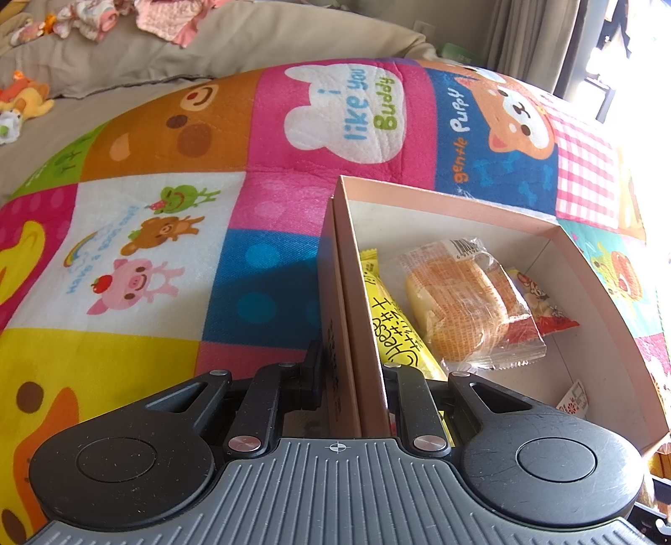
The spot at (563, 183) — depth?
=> 34.7 cm
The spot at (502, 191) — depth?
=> 33.5 cm
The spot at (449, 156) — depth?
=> 31.6 cm
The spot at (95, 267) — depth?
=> 18.5 cm
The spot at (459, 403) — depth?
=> 7.9 cm
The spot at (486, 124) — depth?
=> 31.8 cm
